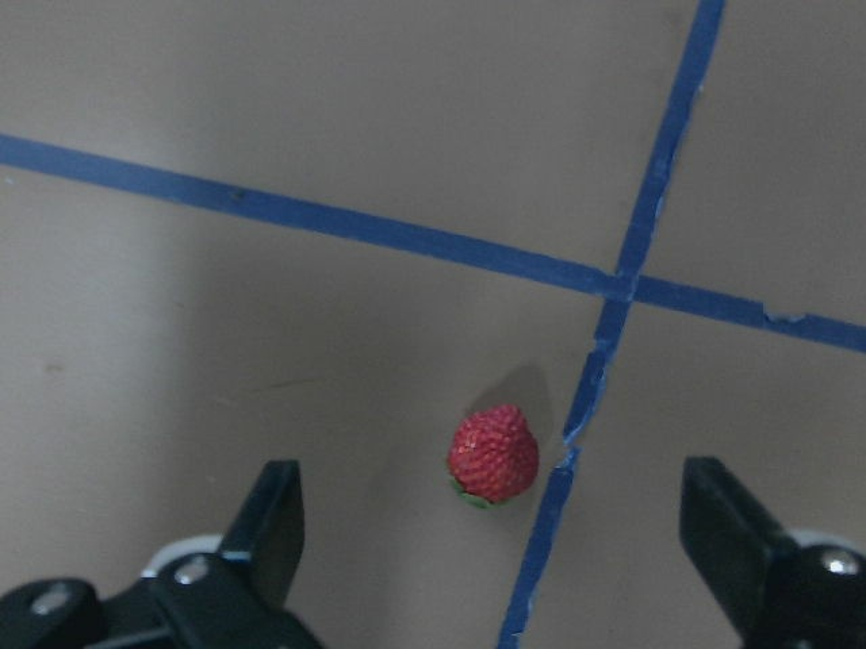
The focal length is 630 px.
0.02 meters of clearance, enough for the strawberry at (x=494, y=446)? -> no
